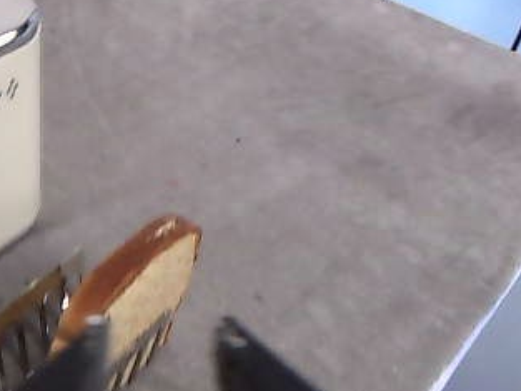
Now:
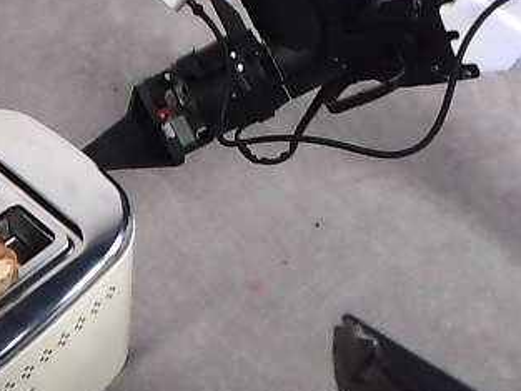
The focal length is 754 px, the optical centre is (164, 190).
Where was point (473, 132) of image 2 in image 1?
[391, 82]
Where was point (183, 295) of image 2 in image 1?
[101, 184]
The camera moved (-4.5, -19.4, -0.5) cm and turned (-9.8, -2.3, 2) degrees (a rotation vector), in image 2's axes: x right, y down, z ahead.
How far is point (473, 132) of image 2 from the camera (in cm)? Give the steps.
Match in image 1: (391, 82)
Lens distortion: small
With the camera's turn undone = (391, 82) rotated by (9.8, 2.3, -2) degrees = (428, -66)
Disparity in y = -66 − 132 = -198 px
Pixels from centre = -66 − 190 = -256 px
Depth = (focal length × move down − pixels from centre × move ahead) ÷ disparity = (754 × (-19.4) − (-256) × (-0.5)) ÷ (-198) = (-14627.6 − 128) ÷ (-198) = -14755.6 ÷ (-198) = 74.5 cm
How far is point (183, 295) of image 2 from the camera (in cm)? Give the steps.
Match in image 1: (101, 184)
Lens distortion: small
With the camera's turn undone = (101, 184) rotated by (9.8, 2.3, -2) degrees = (128, 55)
Disparity in y = 55 − 295 = -240 px
Pixels from centre = 55 − 190 = -135 px
Depth = (focal length × move down − pixels from centre × move ahead) ÷ disparity = (754 × (-19.4) − (-135) × (-0.5)) ÷ (-240) = (-14627.6 − 67.5) ÷ (-240) = -14695.1 ÷ (-240) = 61.2 cm
